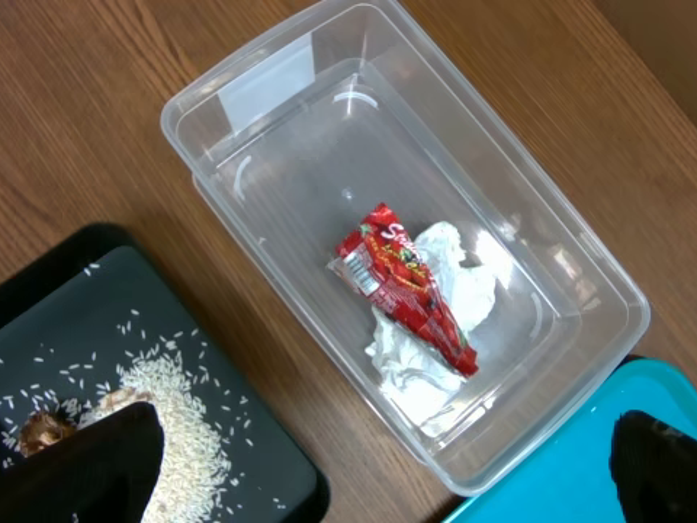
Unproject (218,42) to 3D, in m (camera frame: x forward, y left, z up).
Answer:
(0.430, 0.115, 0.195)

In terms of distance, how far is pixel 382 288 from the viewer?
345mm

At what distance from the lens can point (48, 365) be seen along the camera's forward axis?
1.222ft

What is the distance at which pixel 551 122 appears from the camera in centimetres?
44.1

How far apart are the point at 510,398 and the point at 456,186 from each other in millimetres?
190

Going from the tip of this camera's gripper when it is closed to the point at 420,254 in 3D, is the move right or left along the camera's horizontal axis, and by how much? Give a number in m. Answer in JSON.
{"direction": "right", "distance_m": 0.047}

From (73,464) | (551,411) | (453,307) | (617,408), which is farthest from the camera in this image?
(617,408)

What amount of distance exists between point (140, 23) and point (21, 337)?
0.913ft

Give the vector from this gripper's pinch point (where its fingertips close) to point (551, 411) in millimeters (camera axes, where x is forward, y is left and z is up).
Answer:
(209, -128, -67)

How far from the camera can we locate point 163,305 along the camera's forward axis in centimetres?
38.5

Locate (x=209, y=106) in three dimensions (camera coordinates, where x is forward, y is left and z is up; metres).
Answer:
(0.330, 0.094, 0.106)

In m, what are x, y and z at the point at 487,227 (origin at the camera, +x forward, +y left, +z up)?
(0.413, -0.124, 0.031)

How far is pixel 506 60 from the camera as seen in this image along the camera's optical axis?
0.448 m

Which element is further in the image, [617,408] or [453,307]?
[617,408]

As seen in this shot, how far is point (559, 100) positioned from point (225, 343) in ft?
1.253

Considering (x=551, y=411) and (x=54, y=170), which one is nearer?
(x=551, y=411)

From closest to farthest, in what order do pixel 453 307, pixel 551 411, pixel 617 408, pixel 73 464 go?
pixel 73 464 → pixel 551 411 → pixel 453 307 → pixel 617 408

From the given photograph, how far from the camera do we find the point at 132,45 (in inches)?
16.67

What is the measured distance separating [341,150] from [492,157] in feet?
0.438

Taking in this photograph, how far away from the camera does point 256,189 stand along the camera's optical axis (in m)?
0.405

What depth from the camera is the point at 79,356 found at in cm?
37.5

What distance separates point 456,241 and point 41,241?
328 mm

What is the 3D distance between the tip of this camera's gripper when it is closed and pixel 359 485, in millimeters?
315

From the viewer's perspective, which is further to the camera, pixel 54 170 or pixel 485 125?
pixel 54 170

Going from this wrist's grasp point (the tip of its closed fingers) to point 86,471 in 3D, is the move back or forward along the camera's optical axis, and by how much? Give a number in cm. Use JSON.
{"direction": "back", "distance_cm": 1.9}

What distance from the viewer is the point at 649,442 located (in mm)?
79

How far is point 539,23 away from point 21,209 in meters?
0.496
